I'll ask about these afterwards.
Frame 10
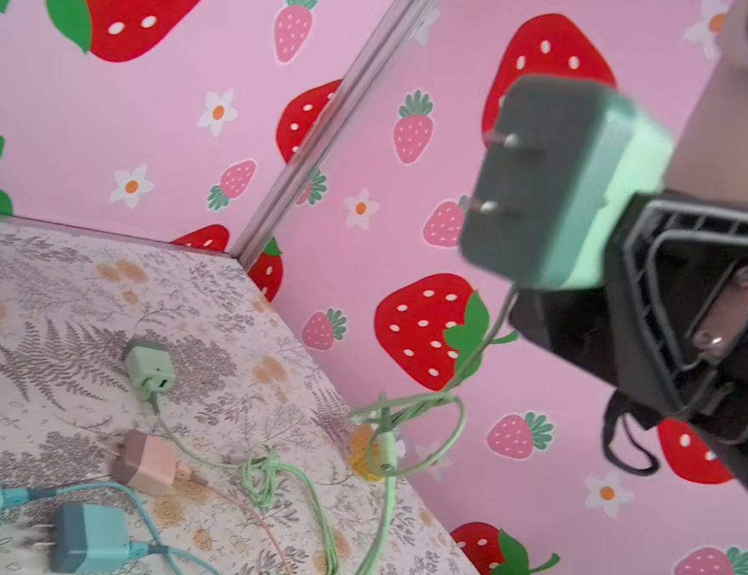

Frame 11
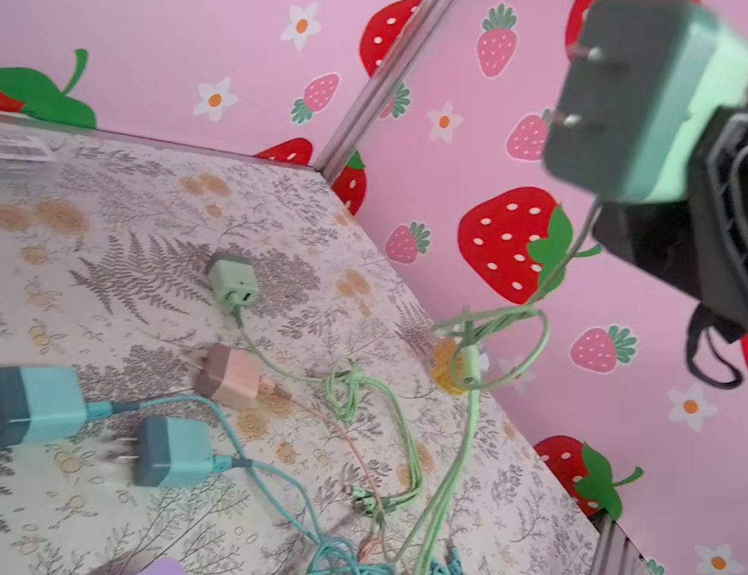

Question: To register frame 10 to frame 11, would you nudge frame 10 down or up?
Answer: up

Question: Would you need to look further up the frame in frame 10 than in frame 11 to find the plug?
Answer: no

